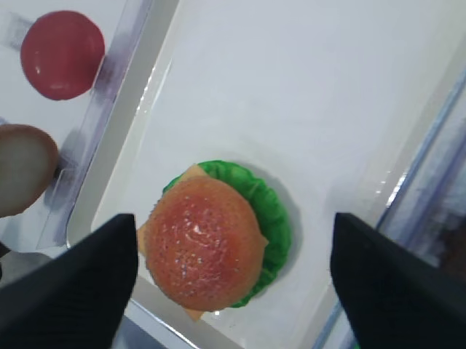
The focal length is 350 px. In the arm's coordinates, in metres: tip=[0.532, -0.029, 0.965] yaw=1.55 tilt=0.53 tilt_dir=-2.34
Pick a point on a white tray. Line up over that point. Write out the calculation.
White tray: pixel (290, 91)
Going straight down, the gripper lands at: (320, 190)
Gap right in the image: about -0.025 m
Gap up in the image: about 0.082 m
Image right, in the arm's axes = (cos(yaw), sin(yaw)) = (cos(1.55), sin(1.55)) = (0.021, 1.000)
Image up, in the arm's axes = (-sin(yaw), cos(yaw)) = (-1.000, 0.021)
Move = gap right * image right + gap up * image up = -0.025 * (0.021, 1.000) + 0.082 * (-1.000, 0.021) = (-0.083, -0.023) m
Goal = tip + move = (0.532, -0.029) + (-0.083, -0.023) = (0.449, -0.052) m
Length of the move = sqrt((-0.083)^2 + (-0.023)^2) = 0.086 m
Already lined up (within 0.02 m)? 0.086 >= 0.02, so no
